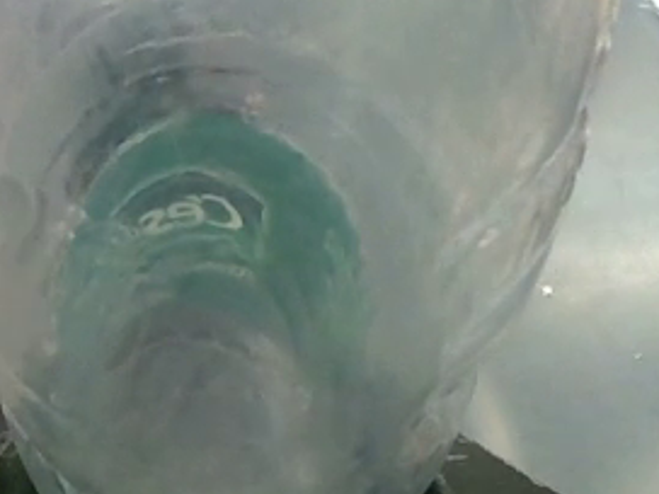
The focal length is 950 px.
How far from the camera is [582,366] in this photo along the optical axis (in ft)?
1.900

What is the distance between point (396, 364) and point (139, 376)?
0.075 feet

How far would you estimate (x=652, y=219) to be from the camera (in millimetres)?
665

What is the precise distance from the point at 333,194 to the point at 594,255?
22.95 inches

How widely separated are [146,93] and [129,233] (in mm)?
12

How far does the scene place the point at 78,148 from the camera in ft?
0.257

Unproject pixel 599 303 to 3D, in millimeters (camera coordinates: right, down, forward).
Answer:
(166, 35, 612)

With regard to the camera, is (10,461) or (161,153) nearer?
(161,153)

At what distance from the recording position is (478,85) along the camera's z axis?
0.082 metres

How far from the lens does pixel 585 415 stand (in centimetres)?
55.9

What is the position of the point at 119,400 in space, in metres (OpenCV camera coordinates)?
(-0.018, 0.013, 0.080)

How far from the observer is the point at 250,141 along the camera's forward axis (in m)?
0.077

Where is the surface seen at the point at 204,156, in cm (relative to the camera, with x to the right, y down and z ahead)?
(-1.0, -0.7, 7.7)

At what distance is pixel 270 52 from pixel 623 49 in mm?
750

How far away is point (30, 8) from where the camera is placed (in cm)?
7.7

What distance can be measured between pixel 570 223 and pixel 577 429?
0.506 feet

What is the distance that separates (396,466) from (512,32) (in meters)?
0.041

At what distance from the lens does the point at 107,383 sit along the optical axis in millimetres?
79

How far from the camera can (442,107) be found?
0.081 m
